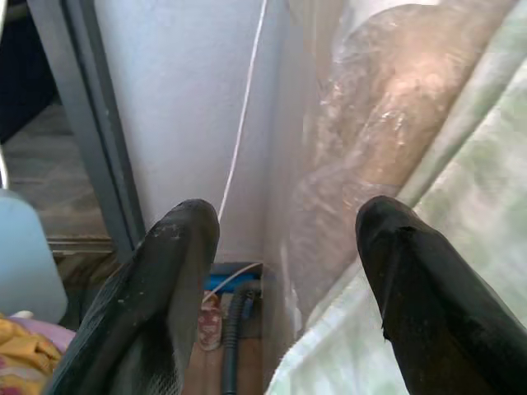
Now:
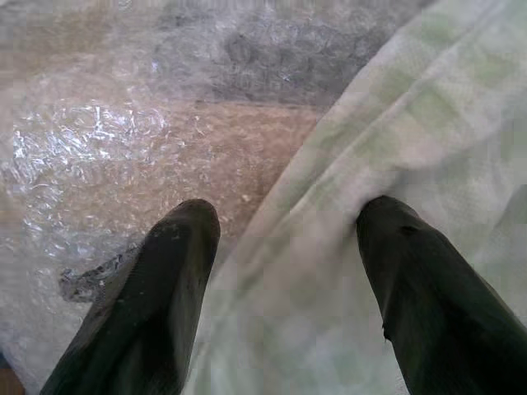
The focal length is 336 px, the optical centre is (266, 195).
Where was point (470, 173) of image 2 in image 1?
out of view
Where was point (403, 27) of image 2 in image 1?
out of view
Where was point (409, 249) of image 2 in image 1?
on the gripper
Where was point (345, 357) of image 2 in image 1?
out of view
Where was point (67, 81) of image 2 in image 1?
out of view
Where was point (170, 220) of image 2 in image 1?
on the gripper
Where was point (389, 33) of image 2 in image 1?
out of view
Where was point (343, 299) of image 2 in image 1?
out of view
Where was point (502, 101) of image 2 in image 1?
out of view
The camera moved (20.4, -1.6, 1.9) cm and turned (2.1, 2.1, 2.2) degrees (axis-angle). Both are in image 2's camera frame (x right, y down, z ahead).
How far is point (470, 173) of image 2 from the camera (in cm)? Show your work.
Match in image 1: out of view, so can't triangulate
Estimated depth: about 10.0 cm
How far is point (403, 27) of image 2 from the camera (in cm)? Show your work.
Match in image 1: out of view, so can't triangulate
Estimated depth: about 11.0 cm
